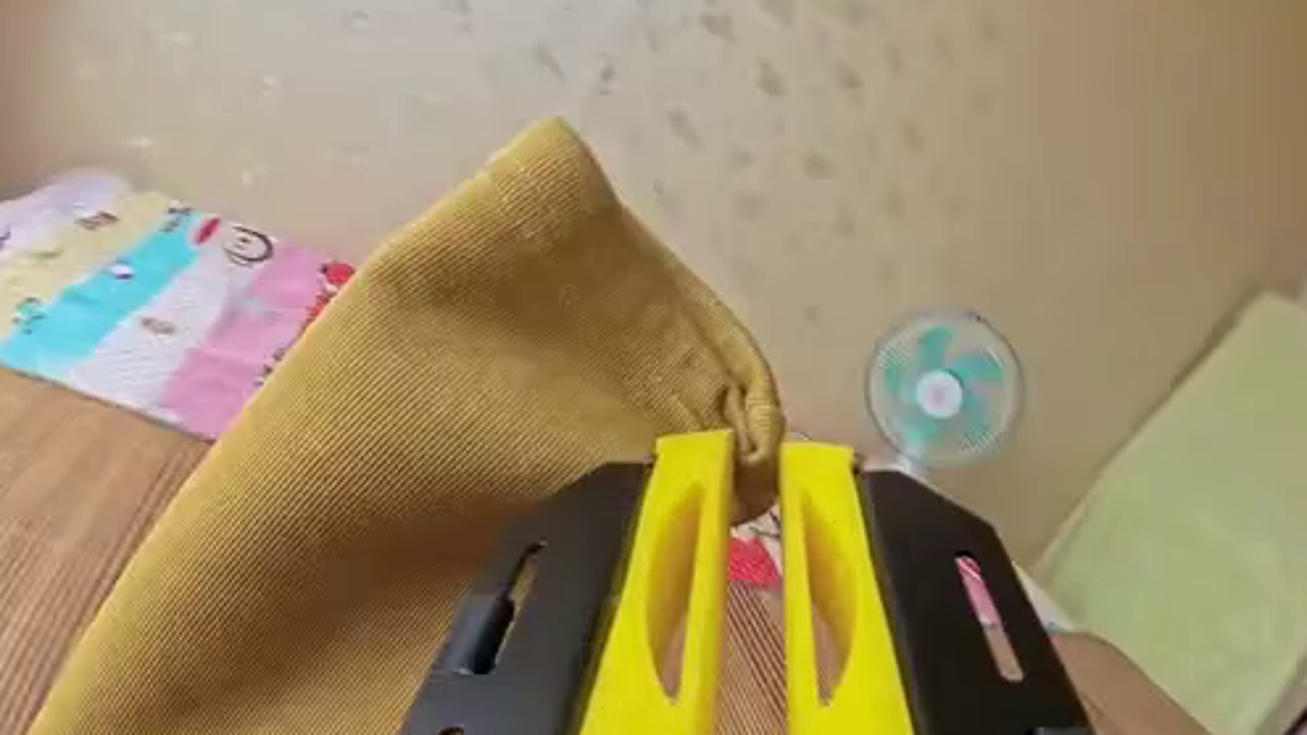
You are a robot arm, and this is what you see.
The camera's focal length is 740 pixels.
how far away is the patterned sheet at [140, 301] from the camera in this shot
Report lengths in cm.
76.8 cm

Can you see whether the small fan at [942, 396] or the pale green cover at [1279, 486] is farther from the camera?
the pale green cover

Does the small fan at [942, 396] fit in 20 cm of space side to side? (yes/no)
no

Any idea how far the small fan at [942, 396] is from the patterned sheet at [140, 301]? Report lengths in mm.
1459 mm

